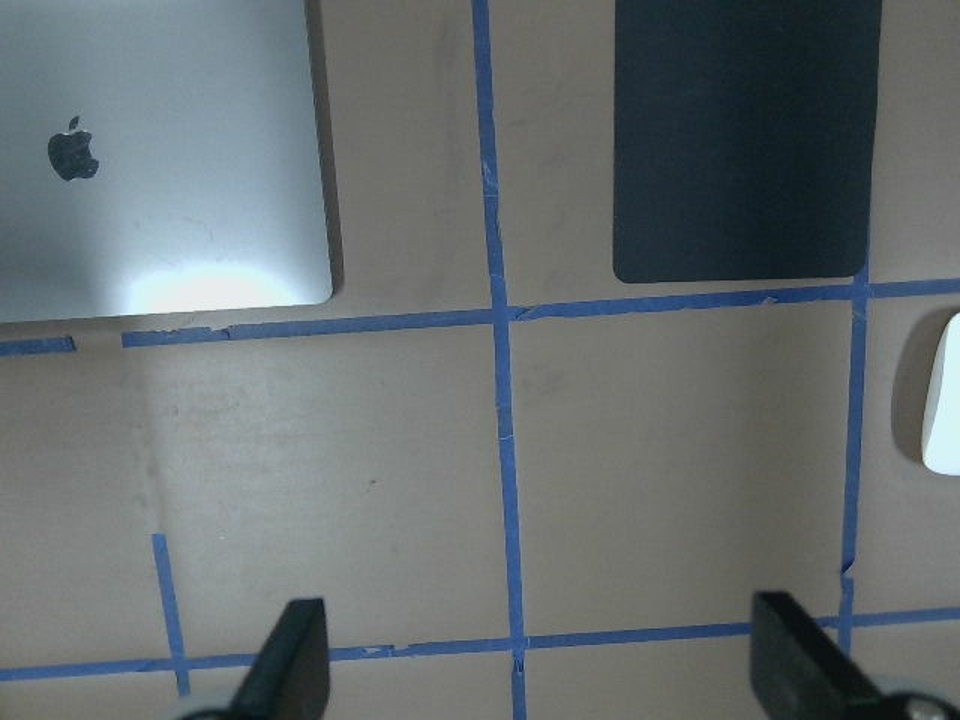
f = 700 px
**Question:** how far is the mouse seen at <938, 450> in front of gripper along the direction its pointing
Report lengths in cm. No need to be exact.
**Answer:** 30 centimetres

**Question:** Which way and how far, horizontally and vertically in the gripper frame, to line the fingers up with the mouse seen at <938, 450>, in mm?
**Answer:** right: 292 millimetres; down: 37 millimetres

